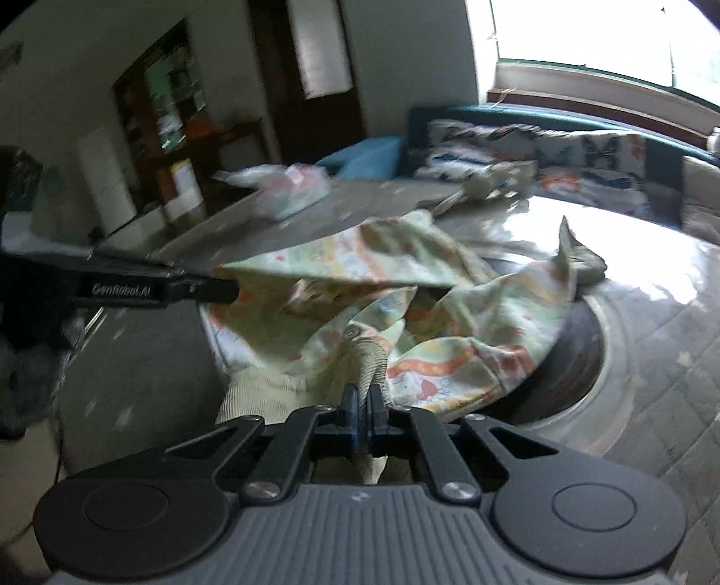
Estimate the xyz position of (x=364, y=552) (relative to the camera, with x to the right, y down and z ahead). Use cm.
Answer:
(0.1, 3.8, 4.3)

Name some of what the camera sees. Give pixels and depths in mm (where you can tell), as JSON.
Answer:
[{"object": "garment", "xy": [405, 315]}, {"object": "tissue pack", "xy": [288, 189], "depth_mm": 553}, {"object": "stuffed toy", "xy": [486, 182], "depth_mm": 485}]

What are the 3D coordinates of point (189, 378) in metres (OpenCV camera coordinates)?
(-0.170, 0.065, 0.298)

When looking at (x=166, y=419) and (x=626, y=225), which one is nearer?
(x=166, y=419)

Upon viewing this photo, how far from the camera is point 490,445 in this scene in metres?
0.073

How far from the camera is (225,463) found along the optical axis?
0.064m

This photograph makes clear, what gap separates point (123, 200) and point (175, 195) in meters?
0.789

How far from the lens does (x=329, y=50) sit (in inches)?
79.01

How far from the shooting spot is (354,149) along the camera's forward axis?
1.510m

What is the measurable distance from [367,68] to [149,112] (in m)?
3.641

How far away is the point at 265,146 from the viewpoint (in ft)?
8.172

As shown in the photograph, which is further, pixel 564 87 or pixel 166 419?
pixel 564 87

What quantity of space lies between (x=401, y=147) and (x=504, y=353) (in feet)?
5.769

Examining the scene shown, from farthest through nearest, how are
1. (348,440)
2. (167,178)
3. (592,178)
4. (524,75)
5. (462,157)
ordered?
(167,178)
(524,75)
(462,157)
(592,178)
(348,440)

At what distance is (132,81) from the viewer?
2.907 m

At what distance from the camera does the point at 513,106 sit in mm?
1476

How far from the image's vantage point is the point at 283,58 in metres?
2.094

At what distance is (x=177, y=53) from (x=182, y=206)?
6.454ft
